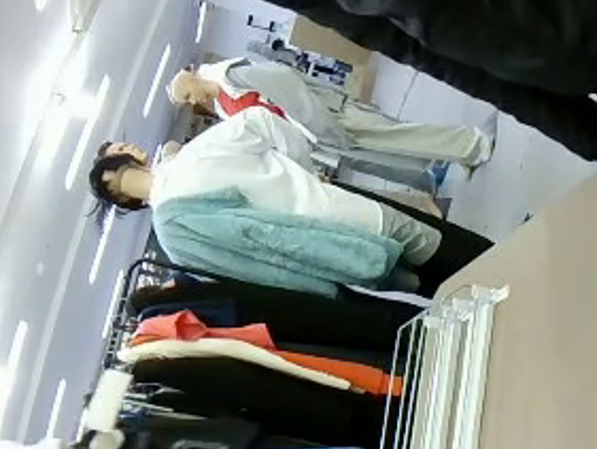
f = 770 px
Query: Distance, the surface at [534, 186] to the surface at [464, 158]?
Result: 0.67 m.
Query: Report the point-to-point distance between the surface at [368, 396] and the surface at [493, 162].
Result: 1.64 m.
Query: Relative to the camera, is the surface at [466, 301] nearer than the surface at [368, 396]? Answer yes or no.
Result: Yes.
